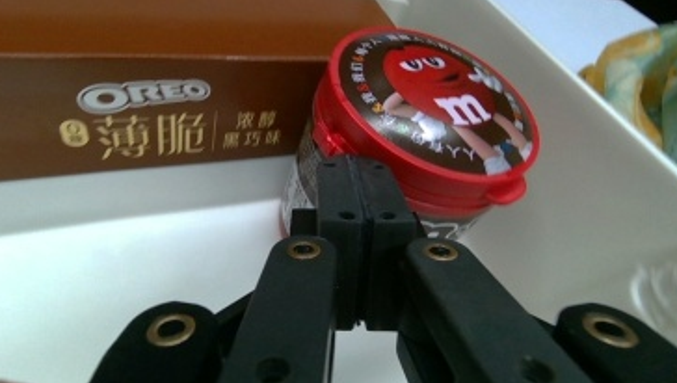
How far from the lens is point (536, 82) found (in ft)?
0.47

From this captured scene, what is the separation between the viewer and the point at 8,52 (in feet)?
0.35

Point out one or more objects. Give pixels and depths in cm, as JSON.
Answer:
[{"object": "Oreo box", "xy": [116, 106], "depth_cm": 13.0}, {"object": "cloth", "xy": [663, 69], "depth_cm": 16.2}, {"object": "tub", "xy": [430, 118], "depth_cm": 10.6}]

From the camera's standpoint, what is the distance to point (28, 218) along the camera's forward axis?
0.439 ft

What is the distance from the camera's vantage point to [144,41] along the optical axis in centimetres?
12.6

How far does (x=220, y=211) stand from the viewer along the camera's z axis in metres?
0.16

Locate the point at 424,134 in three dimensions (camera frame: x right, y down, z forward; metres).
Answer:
(0.022, -0.014, 0.103)

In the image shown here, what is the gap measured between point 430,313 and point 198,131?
0.12 metres

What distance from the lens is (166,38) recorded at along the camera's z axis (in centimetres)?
13.0

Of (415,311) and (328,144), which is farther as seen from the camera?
(328,144)

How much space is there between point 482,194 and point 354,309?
0.05m

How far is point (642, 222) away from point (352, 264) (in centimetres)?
9.5

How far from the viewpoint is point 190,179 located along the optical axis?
16.2 centimetres

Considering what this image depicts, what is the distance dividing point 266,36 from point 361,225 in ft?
0.32

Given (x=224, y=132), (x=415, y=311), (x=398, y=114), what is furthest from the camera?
(x=224, y=132)

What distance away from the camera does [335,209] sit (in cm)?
8.2

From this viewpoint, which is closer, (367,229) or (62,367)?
(367,229)

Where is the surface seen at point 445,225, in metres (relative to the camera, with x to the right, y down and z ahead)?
(0.030, 0.010, 0.115)
